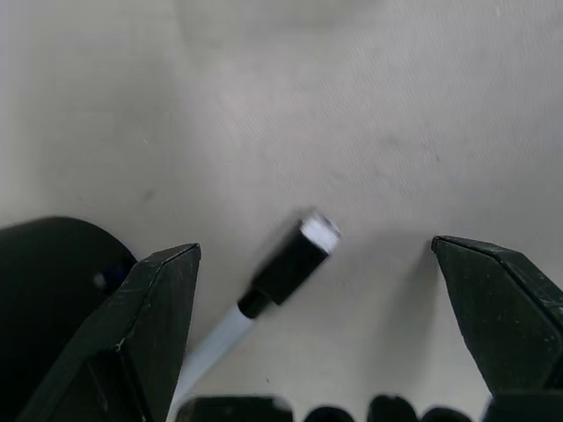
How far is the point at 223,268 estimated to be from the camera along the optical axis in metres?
0.113

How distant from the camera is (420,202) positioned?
10.1 cm

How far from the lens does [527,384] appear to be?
66 millimetres

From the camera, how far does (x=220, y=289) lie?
0.377 ft

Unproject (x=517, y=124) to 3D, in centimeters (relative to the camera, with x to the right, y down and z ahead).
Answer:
(6.3, -2.4, 9.2)

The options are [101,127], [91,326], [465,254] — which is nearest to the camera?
[91,326]

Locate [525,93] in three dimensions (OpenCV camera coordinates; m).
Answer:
(0.064, -0.031, 0.089)

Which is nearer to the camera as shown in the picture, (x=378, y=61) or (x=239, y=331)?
(x=378, y=61)

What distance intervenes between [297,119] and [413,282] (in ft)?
0.199

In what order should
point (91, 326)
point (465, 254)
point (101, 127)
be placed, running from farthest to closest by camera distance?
point (101, 127) > point (465, 254) > point (91, 326)

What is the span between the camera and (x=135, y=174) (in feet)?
0.364

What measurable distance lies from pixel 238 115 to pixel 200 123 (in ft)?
0.040

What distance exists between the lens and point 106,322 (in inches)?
2.47

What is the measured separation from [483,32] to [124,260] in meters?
0.126

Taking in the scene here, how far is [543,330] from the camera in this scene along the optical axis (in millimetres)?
63

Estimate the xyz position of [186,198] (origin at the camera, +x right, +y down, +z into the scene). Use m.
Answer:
(-0.030, -0.005, 0.110)

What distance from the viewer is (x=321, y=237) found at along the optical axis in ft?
0.340

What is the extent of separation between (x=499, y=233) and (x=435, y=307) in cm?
2.9

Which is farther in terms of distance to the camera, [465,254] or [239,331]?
[239,331]

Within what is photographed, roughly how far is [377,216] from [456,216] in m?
0.023

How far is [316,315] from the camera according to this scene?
0.113 meters

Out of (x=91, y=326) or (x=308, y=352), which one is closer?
(x=91, y=326)

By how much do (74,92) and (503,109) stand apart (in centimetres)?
12.5
